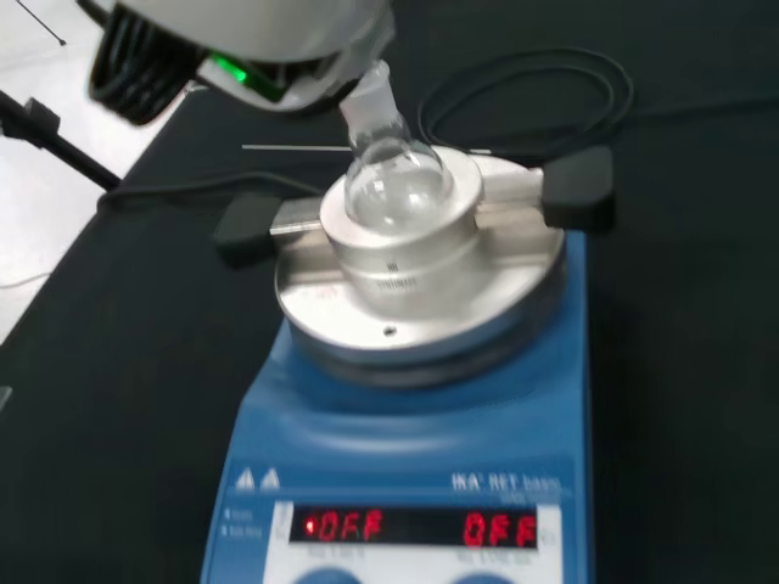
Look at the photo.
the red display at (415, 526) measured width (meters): 0.014
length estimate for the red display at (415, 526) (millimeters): 102
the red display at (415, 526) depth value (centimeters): 30.0
